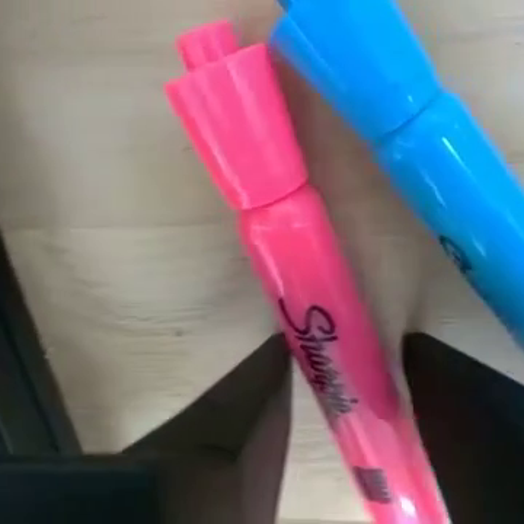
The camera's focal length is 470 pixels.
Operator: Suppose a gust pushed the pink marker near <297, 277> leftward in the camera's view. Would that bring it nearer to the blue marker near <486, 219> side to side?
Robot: no
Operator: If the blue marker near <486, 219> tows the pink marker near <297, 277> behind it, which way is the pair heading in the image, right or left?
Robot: right
